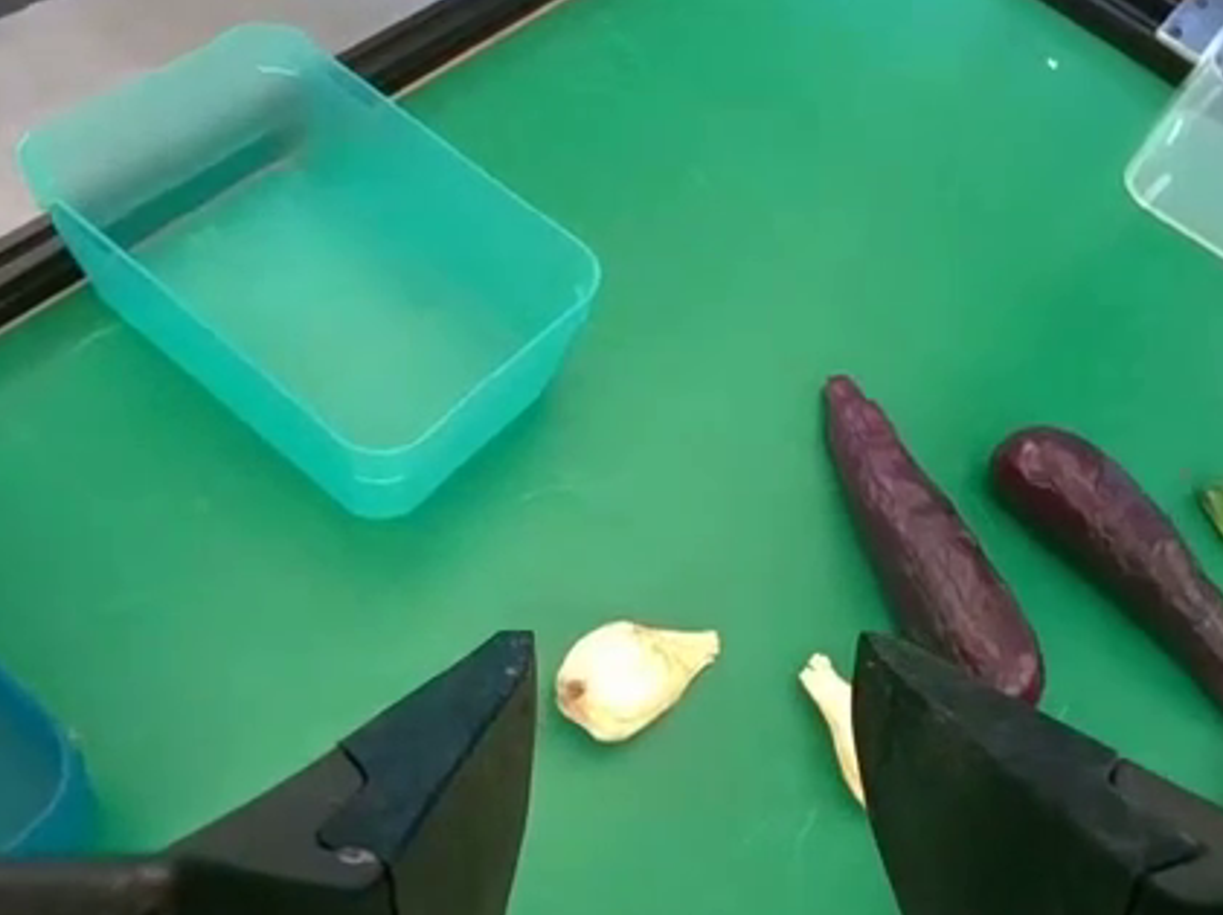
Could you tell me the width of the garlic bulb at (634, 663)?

About 44 mm across.

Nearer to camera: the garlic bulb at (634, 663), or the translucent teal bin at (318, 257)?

The garlic bulb, it seems.

